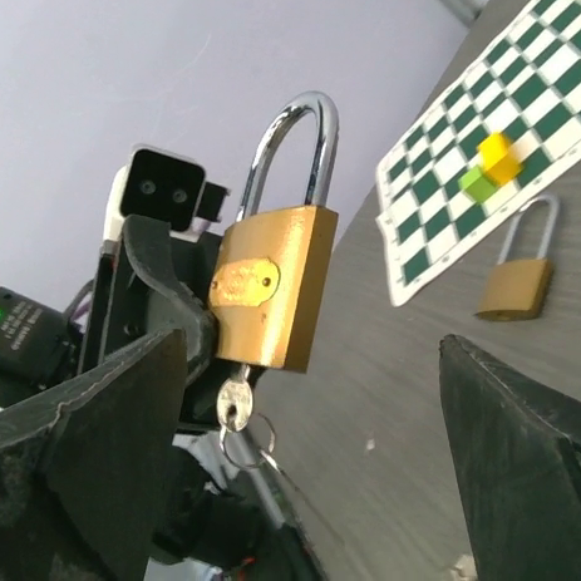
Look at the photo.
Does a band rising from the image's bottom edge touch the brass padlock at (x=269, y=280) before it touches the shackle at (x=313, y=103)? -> yes
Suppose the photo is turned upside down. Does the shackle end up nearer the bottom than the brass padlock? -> yes
